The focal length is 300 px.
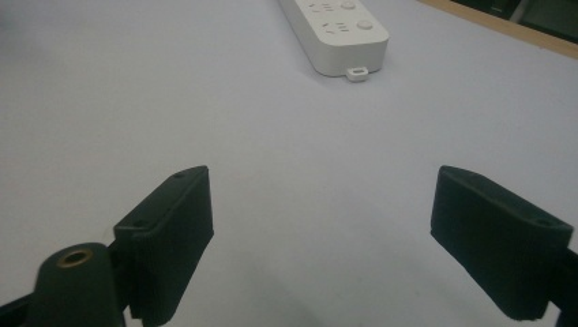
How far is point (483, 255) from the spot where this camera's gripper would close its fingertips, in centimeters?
5.8

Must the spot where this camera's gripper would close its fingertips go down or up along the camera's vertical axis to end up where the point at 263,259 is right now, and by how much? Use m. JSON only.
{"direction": "down", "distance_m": 0.046}

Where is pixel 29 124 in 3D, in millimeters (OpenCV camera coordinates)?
(-189, -28, 214)

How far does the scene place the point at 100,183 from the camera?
18.6cm

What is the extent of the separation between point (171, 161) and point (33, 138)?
0.101 m

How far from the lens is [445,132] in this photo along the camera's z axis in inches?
9.26

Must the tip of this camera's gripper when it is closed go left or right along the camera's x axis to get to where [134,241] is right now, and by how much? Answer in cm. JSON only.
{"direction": "left", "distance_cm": 4.1}

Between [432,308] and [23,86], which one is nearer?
[432,308]

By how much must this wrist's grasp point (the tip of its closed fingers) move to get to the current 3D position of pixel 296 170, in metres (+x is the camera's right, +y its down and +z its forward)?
(-0.003, -0.001, 0.089)

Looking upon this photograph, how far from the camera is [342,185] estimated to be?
19.6 cm

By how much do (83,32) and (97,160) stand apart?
0.619ft

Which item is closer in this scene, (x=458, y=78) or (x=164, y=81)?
(x=164, y=81)

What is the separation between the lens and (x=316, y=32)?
26.2 cm

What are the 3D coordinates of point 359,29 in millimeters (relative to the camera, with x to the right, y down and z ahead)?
(64, -122, 269)

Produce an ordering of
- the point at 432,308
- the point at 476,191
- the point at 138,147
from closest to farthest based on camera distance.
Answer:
the point at 476,191 < the point at 432,308 < the point at 138,147

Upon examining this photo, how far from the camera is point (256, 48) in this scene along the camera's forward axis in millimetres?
301

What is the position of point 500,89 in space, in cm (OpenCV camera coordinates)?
(20.2, -7.0, 27.9)

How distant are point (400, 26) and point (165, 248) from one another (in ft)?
1.212

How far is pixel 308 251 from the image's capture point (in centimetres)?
16.5

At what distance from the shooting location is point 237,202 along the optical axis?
0.183 meters

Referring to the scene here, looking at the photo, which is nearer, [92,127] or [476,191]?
[476,191]

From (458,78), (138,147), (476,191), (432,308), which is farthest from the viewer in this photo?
(458,78)

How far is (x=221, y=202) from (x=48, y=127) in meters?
0.146

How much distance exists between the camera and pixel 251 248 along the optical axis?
164mm

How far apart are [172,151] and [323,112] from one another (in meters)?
0.120

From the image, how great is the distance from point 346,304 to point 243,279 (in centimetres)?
5.4

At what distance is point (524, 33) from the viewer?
0.392 meters
